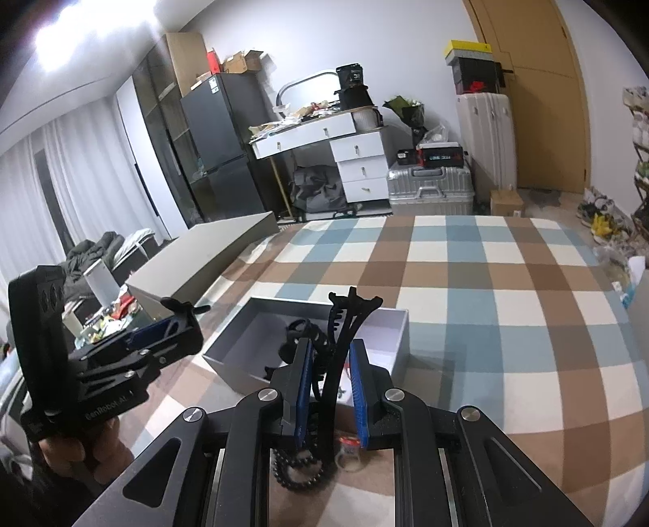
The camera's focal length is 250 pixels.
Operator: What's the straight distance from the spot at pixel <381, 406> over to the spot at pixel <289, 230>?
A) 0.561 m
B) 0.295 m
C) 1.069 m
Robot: A
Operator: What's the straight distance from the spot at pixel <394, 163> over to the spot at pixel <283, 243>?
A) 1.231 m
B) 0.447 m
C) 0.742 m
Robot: A
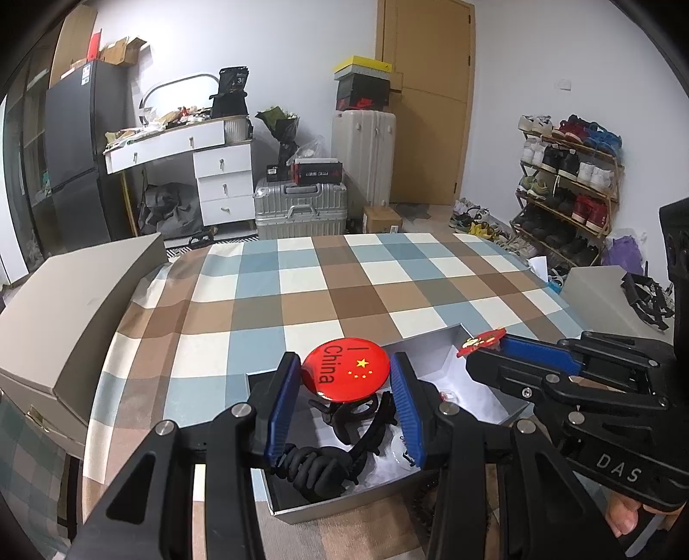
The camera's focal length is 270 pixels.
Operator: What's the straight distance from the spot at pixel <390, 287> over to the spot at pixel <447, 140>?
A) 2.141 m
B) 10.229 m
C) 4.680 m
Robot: A
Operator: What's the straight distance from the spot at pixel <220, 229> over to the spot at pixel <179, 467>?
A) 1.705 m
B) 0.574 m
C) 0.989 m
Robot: A
